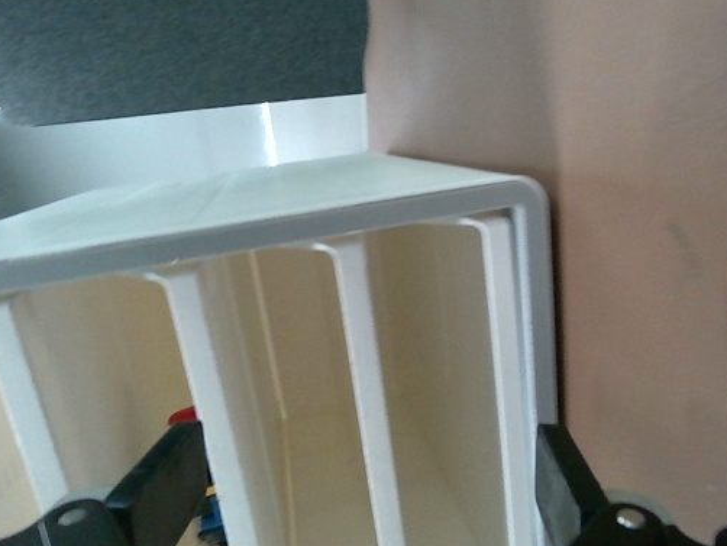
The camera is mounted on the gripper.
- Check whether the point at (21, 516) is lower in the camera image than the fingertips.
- yes
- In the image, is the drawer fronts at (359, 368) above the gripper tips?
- yes
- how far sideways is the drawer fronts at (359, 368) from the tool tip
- 0.009 meters left
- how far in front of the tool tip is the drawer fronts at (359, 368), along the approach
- 0.077 meters
